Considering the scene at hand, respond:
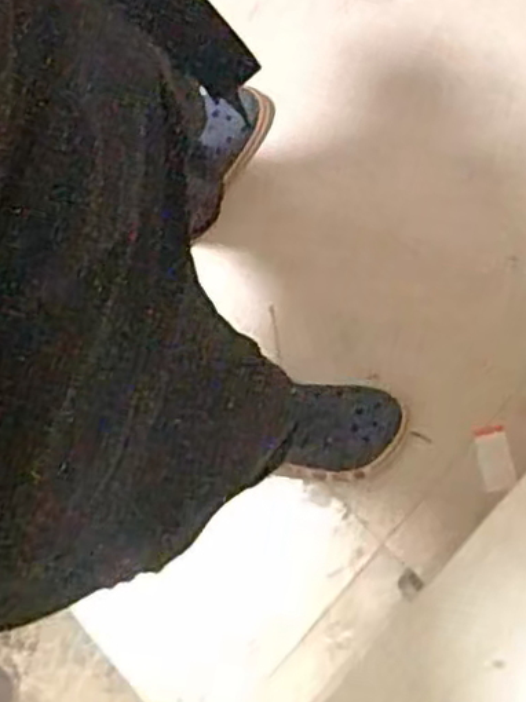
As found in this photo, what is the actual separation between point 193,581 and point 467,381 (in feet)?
1.33

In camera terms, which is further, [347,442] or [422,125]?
[422,125]

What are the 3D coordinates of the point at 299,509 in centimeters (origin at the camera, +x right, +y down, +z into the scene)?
(5.1, 18.6, 115.6)

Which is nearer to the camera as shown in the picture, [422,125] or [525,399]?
[525,399]

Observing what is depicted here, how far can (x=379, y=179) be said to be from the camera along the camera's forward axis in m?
1.22

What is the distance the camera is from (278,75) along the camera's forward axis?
1.25 metres

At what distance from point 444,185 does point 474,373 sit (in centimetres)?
27.0

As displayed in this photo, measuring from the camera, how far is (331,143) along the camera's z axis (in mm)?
1238

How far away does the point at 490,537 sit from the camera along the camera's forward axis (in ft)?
1.83

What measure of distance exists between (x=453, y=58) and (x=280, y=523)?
0.68 meters

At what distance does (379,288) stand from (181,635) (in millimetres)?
475

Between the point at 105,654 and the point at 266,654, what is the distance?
0.20m

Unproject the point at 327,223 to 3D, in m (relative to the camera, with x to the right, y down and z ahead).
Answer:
(0.091, -0.181, 1.224)

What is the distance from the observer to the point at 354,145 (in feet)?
4.05

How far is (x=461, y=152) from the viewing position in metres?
1.20

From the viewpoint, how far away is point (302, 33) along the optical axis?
4.129ft

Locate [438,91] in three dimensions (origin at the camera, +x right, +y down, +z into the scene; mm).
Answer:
(256, -377, 1213)

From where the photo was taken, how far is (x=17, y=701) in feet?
3.98

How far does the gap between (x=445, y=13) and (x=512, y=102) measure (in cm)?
17.4

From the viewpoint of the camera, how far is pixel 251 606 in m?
1.13
